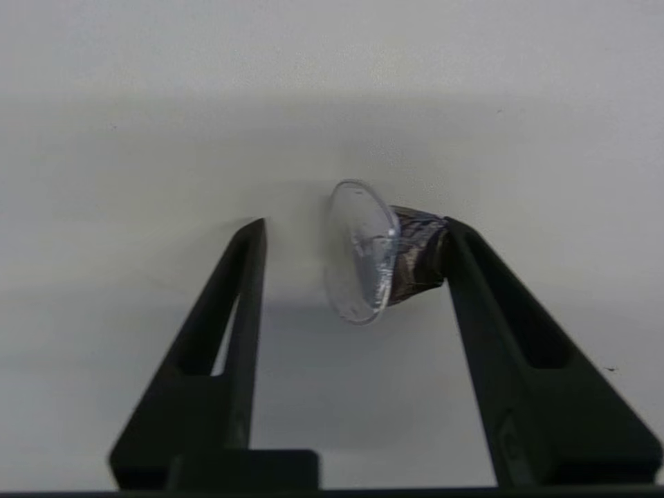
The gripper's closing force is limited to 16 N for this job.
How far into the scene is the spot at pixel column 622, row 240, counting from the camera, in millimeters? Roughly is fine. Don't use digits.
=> one hundred thirty millimetres
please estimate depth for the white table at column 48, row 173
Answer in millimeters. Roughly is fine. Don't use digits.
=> one hundred twenty-two millimetres
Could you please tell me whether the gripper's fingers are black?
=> Yes, the gripper's fingers are black.
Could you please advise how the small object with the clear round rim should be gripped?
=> Please grip it gently with light force, as its thin rim and body look easy to crush.
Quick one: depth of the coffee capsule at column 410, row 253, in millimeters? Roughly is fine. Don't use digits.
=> one hundred nineteen millimetres
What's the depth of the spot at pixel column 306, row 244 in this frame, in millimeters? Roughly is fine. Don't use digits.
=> one hundred twenty-eight millimetres
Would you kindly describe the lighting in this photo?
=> Rather dim, with soft shadows.
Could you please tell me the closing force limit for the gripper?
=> The gripper's closing force is limited to 16 N.
